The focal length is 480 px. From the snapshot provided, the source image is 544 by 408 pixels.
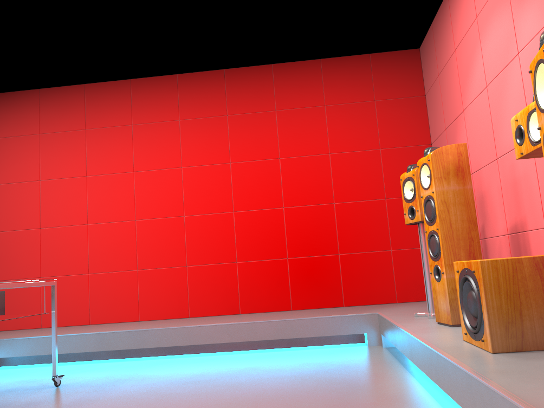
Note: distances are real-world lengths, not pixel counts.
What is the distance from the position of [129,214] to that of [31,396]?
2254 mm

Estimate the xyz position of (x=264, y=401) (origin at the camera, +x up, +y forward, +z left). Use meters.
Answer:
(-0.97, 2.36, 0.04)

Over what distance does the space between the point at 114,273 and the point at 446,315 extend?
10.8 ft

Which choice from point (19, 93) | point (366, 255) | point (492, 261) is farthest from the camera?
point (19, 93)

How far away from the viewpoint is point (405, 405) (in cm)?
213

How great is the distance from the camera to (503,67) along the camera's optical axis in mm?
2947

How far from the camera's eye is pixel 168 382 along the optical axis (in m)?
2.98

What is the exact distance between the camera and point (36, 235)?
4.91 metres

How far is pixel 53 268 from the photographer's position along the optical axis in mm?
4851

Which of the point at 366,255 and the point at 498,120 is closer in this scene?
the point at 498,120

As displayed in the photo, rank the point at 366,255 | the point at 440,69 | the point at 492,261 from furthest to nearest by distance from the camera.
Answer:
the point at 366,255 > the point at 440,69 > the point at 492,261

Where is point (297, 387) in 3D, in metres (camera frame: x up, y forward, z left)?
(-0.99, 2.59, -0.14)

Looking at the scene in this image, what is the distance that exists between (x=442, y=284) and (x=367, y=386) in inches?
28.3

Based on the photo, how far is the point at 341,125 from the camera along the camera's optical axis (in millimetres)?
4809

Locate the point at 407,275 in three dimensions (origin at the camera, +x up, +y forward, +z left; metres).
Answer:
(-0.68, 4.56, -1.29)

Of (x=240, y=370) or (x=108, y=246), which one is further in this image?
(x=108, y=246)

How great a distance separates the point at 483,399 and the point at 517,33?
2.15 meters

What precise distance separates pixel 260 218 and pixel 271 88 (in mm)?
1343

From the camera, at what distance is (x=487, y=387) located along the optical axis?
1.42 meters

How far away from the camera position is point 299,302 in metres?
4.61

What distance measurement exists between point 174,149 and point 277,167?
1075mm

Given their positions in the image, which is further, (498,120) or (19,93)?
(19,93)

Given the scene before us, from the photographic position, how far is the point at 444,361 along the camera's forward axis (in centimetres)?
189
